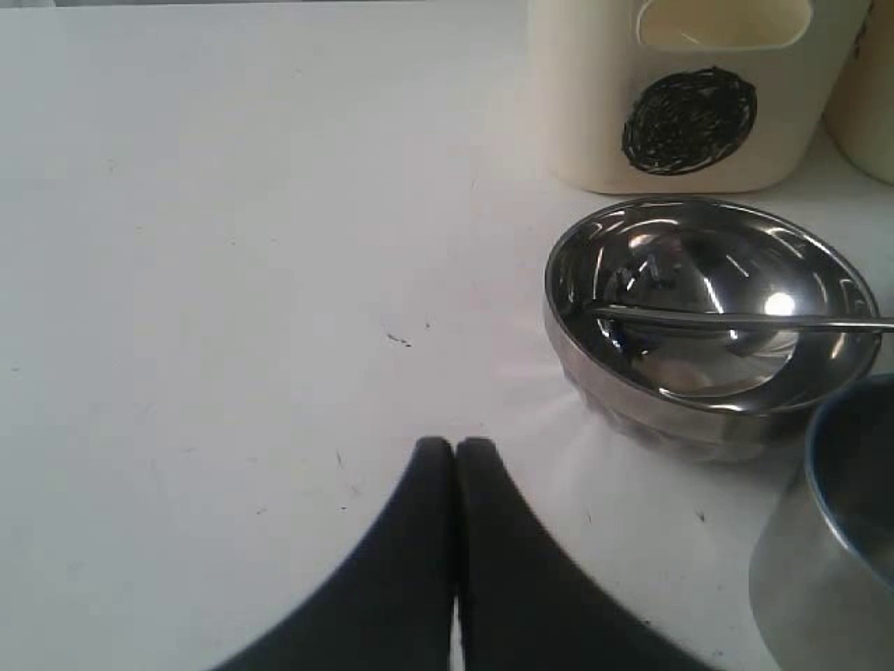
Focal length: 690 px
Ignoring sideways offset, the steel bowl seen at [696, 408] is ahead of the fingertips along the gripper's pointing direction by 3.5 inches.
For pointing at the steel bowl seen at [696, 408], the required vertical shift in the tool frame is down.
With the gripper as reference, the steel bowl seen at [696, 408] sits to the right.
